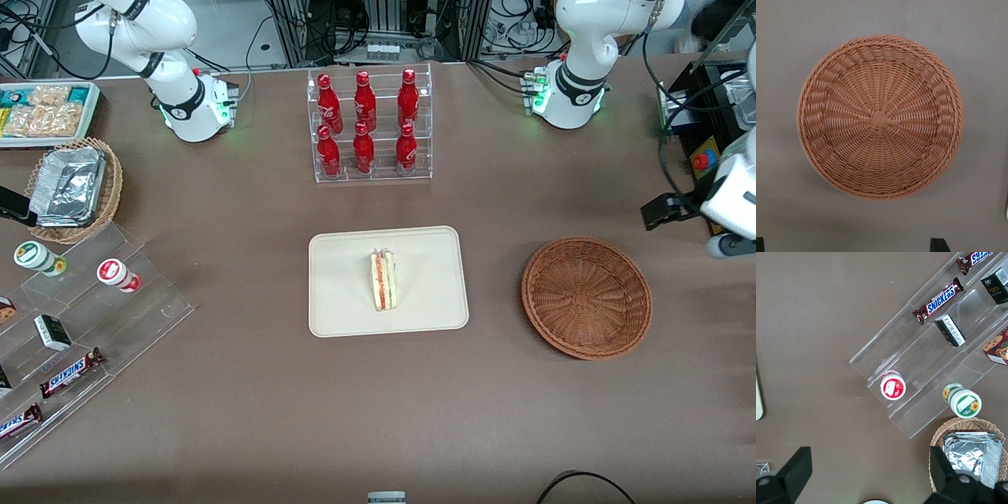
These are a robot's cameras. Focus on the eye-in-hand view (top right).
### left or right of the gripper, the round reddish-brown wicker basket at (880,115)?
right

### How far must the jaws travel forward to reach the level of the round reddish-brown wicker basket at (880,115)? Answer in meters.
0.387 m

